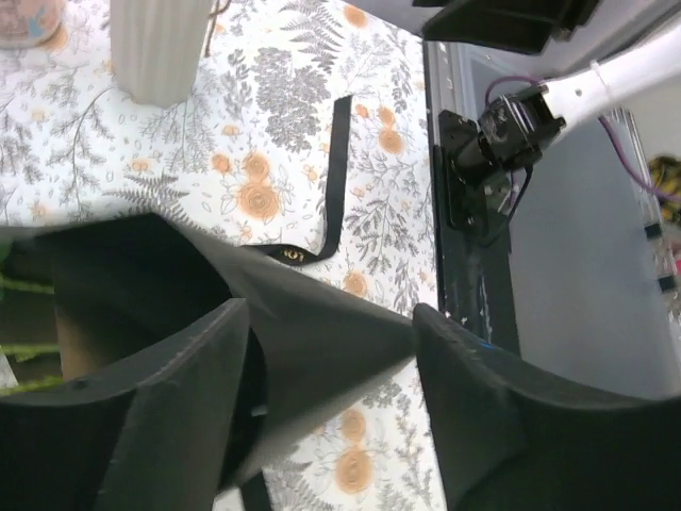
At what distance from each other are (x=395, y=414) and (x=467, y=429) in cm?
37.3

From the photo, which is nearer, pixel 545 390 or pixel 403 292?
pixel 545 390

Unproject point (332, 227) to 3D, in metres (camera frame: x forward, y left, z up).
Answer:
(0.481, 0.000, 0.037)

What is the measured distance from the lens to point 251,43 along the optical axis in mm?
520

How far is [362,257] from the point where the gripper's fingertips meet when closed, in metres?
0.339

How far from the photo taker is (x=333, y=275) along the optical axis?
1.514 ft

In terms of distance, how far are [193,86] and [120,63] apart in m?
0.083

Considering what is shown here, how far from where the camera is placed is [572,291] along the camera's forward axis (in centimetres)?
63.7

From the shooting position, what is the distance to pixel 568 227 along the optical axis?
27.09 inches

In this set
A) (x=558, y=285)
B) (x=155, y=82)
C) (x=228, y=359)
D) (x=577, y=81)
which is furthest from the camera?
(x=558, y=285)

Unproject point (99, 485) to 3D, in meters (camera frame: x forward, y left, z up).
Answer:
(0.062, 0.035, -0.034)

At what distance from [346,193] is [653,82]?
1.211ft

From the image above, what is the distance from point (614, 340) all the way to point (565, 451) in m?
0.726

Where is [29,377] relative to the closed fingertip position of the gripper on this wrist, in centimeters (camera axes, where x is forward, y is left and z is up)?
(16.6, 23.0, -7.2)

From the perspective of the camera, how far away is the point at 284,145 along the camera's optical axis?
49.1 cm

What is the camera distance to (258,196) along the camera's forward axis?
453mm

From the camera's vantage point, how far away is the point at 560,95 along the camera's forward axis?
47.8cm

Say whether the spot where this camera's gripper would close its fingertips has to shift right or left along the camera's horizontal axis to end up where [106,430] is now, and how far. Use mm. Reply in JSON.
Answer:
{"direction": "left", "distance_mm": 31}

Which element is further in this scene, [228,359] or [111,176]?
[111,176]

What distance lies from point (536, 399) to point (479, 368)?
0.023 meters

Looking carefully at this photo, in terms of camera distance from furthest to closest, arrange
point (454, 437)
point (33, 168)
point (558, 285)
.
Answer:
point (558, 285), point (33, 168), point (454, 437)

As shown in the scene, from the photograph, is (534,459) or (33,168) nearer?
(534,459)

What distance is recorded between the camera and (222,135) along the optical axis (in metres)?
0.459

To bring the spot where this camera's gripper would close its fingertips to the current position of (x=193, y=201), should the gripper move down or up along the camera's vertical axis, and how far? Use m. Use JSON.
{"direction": "up", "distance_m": 0.076}

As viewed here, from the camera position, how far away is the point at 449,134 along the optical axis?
0.619m

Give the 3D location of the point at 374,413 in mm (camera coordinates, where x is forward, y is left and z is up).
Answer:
(428, -43, -158)

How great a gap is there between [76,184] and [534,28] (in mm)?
389
